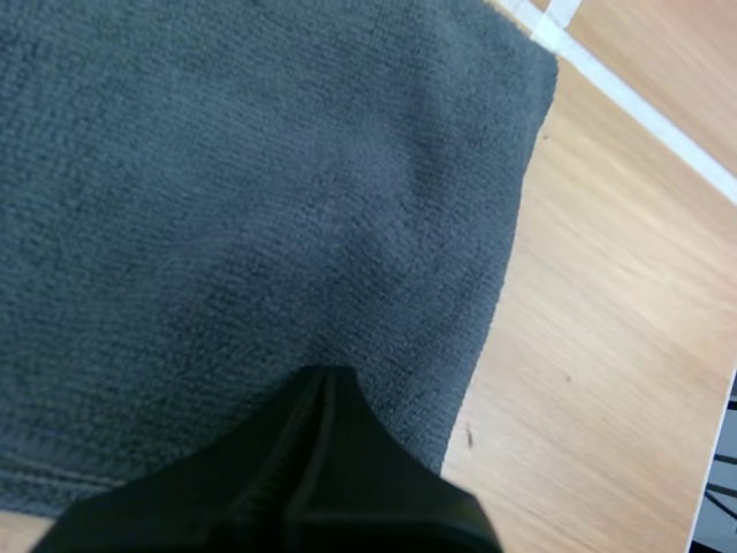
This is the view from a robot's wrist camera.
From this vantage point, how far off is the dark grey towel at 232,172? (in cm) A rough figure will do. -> 13
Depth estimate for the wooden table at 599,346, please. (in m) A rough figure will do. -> 0.17
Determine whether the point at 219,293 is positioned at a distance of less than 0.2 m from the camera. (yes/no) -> Yes
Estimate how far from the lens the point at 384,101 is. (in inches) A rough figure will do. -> 6
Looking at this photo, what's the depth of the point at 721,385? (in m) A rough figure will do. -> 0.19
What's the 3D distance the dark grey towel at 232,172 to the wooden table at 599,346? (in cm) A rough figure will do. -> 15
